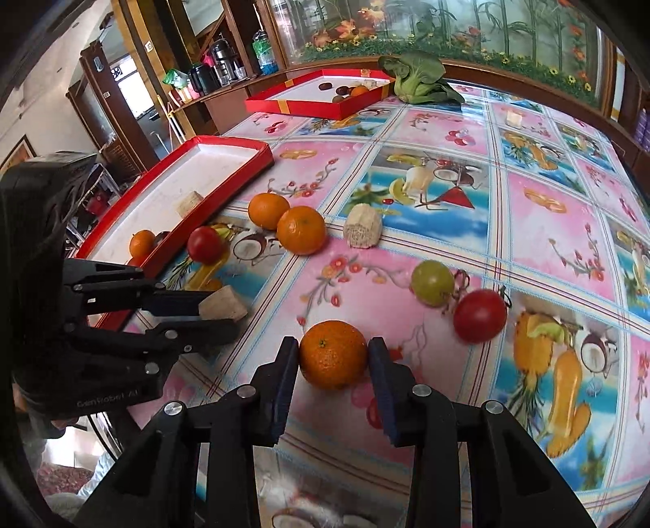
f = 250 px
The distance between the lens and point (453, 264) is 16 cm.
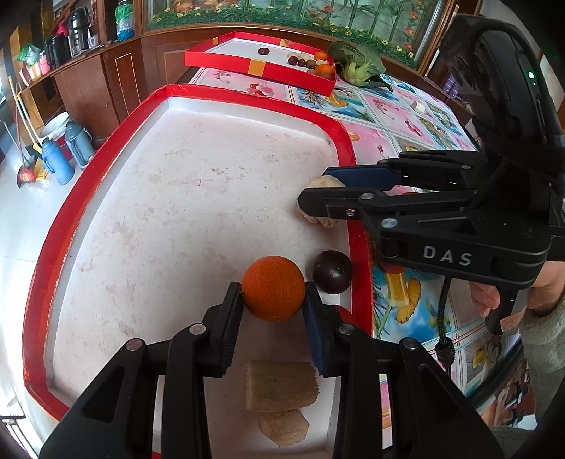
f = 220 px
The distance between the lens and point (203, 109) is 20 cm.
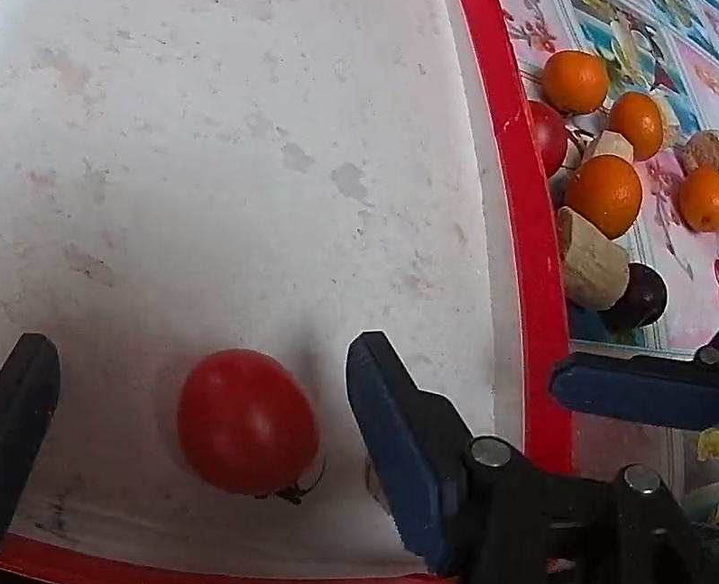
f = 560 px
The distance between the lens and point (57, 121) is 14 cm.
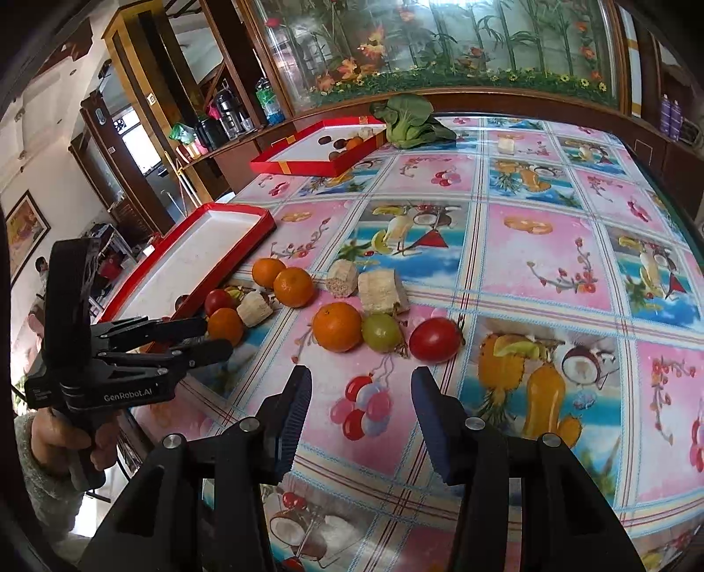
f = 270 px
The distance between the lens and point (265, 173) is 50 cm.
